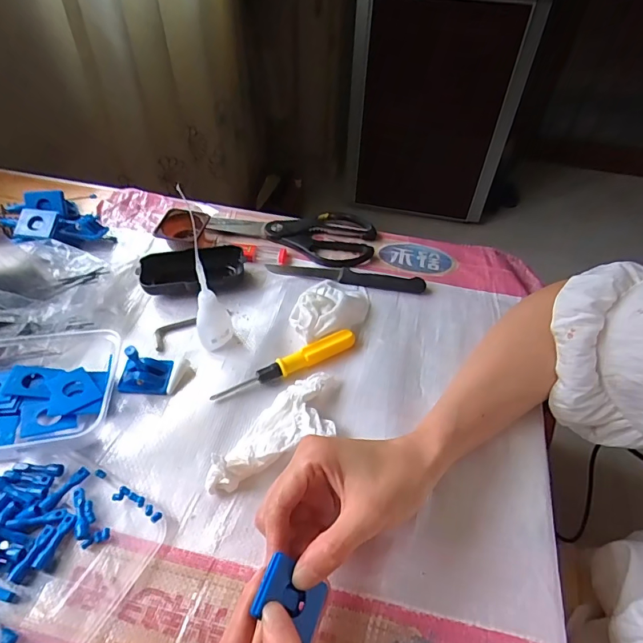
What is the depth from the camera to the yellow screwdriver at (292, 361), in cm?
41.7
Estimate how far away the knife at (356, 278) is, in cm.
50.2
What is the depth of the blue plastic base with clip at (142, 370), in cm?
39.5
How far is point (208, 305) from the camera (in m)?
0.377
